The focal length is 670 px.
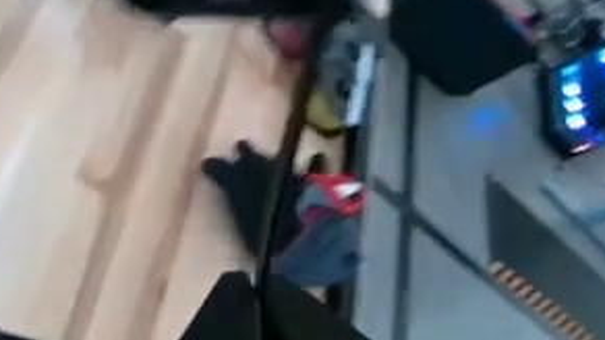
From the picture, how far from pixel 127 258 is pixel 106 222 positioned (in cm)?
2.7

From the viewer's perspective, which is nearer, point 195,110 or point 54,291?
point 54,291

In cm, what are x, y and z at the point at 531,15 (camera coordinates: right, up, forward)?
(96.3, 65.9, 309.4)

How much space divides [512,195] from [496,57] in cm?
68.1

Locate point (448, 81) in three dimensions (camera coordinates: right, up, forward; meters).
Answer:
(0.645, 0.397, 3.212)

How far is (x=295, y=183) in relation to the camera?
50.4 centimetres

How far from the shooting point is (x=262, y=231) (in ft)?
1.615

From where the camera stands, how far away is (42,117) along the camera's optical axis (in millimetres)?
418

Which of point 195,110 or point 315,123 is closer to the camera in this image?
point 195,110

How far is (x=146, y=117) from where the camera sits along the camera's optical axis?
0.488 meters

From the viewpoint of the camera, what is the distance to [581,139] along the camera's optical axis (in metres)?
4.029

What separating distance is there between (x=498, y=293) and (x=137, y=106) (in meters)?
2.562

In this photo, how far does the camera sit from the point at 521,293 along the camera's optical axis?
2.974 m

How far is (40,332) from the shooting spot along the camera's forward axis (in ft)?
1.171

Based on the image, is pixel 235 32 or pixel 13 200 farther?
pixel 235 32

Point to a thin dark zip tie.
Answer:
(289, 156)

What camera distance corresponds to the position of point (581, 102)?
4.072 meters

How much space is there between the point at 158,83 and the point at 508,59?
2.774m
